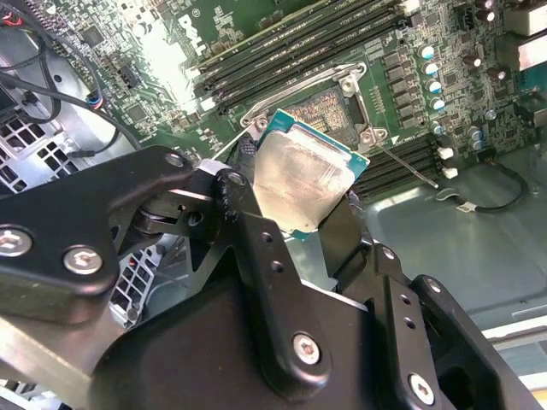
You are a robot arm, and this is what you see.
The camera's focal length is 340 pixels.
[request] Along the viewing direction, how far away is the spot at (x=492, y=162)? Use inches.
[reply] About 10.7in.
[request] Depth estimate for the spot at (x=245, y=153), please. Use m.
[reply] About 0.135m.
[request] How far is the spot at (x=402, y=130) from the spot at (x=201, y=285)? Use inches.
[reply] About 9.0in.
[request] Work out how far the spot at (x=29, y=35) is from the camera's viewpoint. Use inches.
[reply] About 9.6in.
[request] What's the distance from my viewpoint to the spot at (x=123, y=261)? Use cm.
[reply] About 31.4cm.
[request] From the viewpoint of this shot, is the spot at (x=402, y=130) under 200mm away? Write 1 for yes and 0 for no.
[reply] 0
